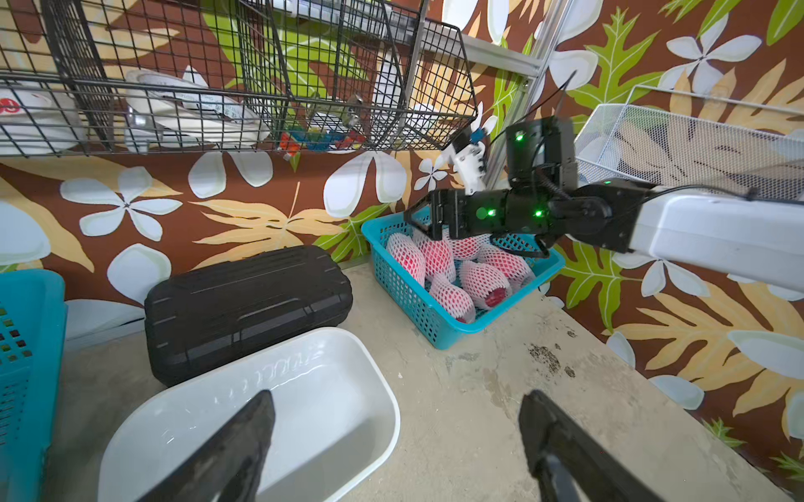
> Ignoring left-right and up-down, how far ahead of the fingers along the tool axis is the black case at pixel <222, 311> in cm? Digits only.
21.8
> How much lateral travel brings the tool tip in line with the black case at pixel <222, 311> in cm? Digits only. Count right as positive.
-22.2
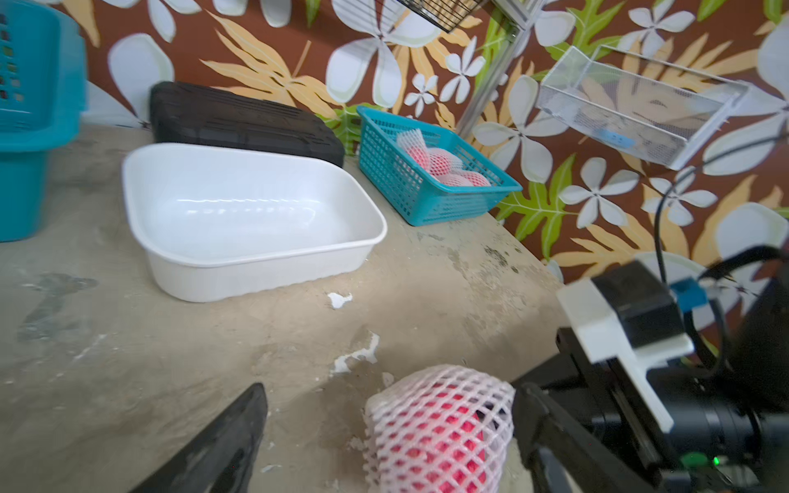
> Ignoring left-right and up-down, how far ahead of the fingers along the tool axis is the black case at pixel <201, 115> in cm? Digits only.
30.5
> How much lateral travel brings the tool tip in line with the white rectangular plastic tub at pixel <245, 221> in cm? Digits only. Positive means right.
-17.9
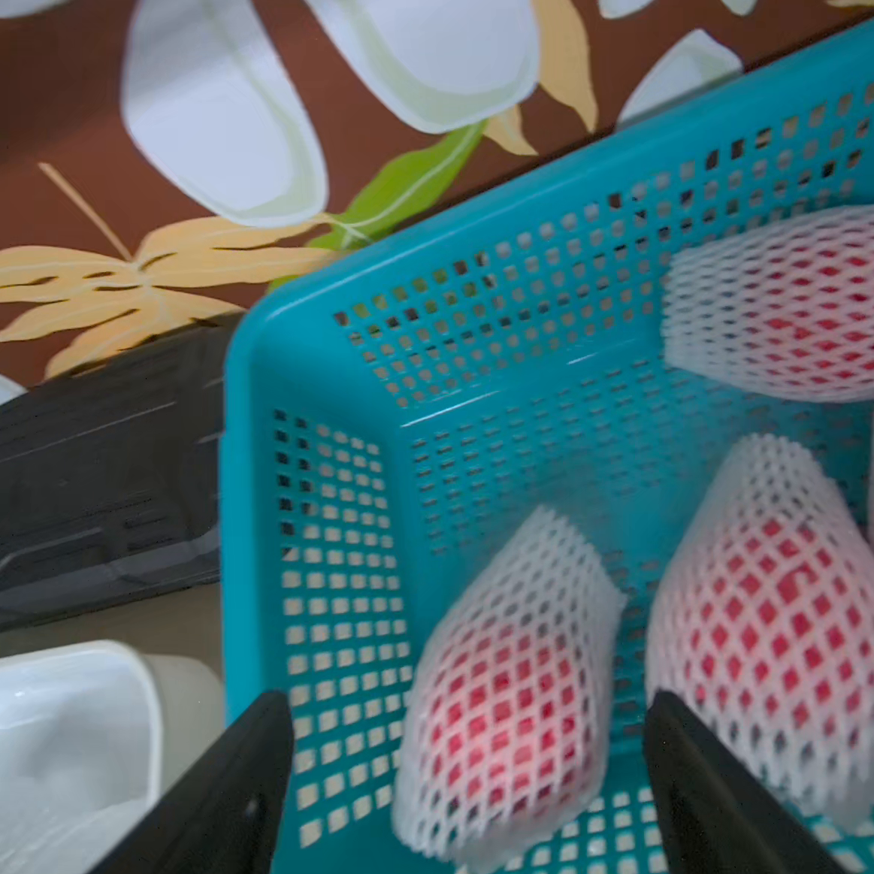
> Ignoring left-right and up-down, how far ahead of the fingers along the tool axis is the teal basket at pixel <454, 385> in cm? Digits only.
21.6
> How much lateral travel brings the tool tip in line with the teal basket at pixel <454, 385> in cm? Digits only. Use signs: + is right.
-0.8
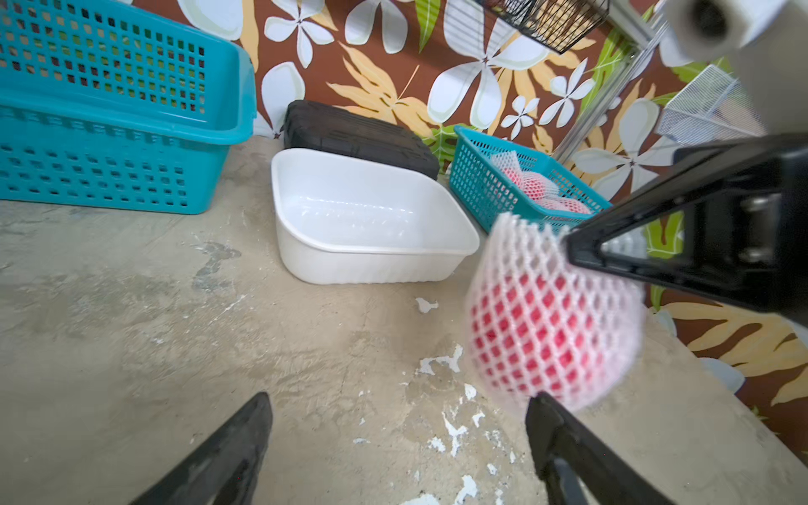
> Ignoring left-right and up-down, how far ahead of the fingers along the tool axis is the black case at pixel <321, 127> in cm? Digits only.
36.4
> How much lateral travel brings the tool tip in line with the white rectangular plastic tub at pixel <371, 223> in cm? Digits only. Positive means right.
-4.2
